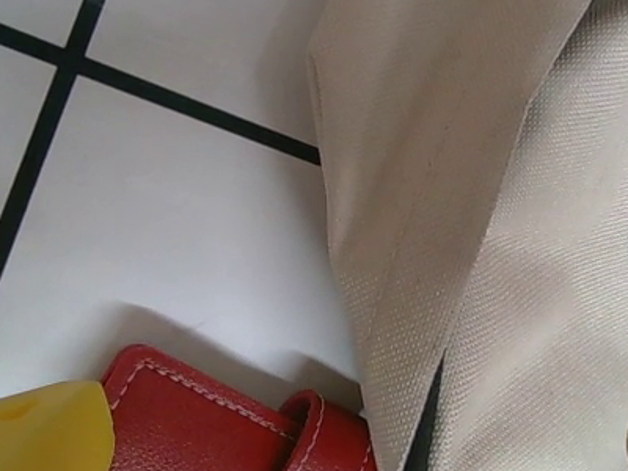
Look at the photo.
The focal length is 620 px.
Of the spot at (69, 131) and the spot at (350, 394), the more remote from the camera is the spot at (350, 394).
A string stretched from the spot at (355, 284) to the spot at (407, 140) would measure 34 mm.
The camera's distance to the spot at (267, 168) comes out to 147 mm.
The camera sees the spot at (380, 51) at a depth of 141 mm.
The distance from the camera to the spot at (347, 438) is 148 mm.
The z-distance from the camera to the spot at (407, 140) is 136 mm.
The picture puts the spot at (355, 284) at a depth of 134 mm.
